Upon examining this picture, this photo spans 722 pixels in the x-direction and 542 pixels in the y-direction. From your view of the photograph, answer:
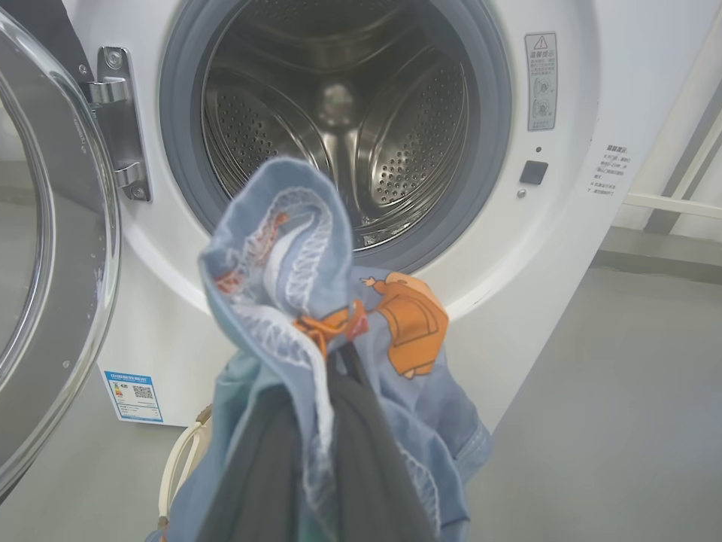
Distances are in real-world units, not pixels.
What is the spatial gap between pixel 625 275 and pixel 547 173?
1081mm

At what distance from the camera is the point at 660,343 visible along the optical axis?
0.948m

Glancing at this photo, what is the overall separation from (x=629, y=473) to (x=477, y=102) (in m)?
0.653

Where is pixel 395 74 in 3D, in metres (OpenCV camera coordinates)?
(0.031, -0.177, 0.335)

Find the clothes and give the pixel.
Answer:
[297,249]

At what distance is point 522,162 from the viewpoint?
0.358 meters

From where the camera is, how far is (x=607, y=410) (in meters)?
0.740

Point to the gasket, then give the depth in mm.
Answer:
(184, 150), 327 mm

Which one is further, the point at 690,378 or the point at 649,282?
the point at 649,282

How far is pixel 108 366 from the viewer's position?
0.466 meters

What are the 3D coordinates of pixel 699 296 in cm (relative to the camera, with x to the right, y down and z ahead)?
(101.4, 7.7, 118.0)

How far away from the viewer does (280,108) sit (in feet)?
1.182

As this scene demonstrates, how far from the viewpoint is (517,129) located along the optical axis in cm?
34.0

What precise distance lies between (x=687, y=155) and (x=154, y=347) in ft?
5.149

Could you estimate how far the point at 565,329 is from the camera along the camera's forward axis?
3.049 feet

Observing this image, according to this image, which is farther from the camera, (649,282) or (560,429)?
(649,282)

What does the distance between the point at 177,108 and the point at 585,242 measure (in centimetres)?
40.8

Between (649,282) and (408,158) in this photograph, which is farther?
(649,282)

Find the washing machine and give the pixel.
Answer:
(551, 240)

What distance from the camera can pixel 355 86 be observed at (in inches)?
13.66
